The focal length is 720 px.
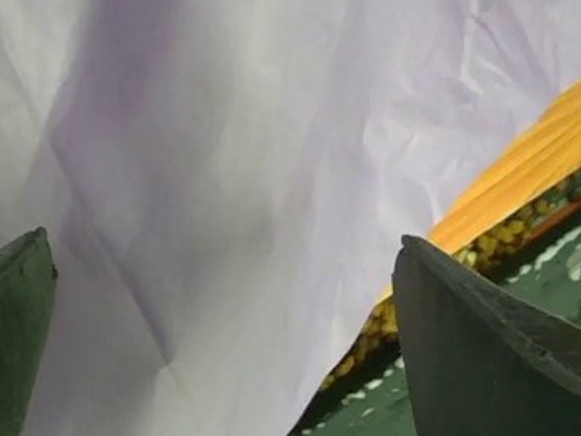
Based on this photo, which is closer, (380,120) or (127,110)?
(127,110)

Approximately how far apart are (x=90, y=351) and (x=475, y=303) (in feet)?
0.335

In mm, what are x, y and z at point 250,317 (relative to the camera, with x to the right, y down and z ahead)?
(-12, 28, 210)

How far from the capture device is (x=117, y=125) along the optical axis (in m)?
0.169

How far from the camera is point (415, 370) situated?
0.453ft

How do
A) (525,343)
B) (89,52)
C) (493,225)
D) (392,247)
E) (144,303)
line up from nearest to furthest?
(525,343) → (89,52) → (144,303) → (392,247) → (493,225)

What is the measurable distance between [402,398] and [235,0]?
15.7 centimetres

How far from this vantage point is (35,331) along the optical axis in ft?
0.442

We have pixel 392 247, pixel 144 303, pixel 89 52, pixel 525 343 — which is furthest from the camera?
pixel 392 247

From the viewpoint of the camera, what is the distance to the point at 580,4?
0.313 meters

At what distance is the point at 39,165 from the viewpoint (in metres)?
0.157

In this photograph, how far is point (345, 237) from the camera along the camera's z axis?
228mm

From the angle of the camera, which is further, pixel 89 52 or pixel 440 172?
pixel 440 172

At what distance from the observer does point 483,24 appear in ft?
0.870

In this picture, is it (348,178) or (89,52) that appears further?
(348,178)

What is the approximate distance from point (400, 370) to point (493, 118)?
10.1 centimetres

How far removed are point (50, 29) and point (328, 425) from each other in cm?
15.6

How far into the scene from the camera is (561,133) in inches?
12.56

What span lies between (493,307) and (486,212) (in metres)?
0.186

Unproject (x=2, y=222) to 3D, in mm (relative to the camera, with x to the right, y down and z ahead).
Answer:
(-63, 1, 153)

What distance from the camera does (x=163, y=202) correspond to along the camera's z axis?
0.182 meters

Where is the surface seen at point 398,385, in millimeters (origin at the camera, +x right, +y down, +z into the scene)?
(38, 60, 267)

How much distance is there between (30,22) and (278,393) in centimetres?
13.0
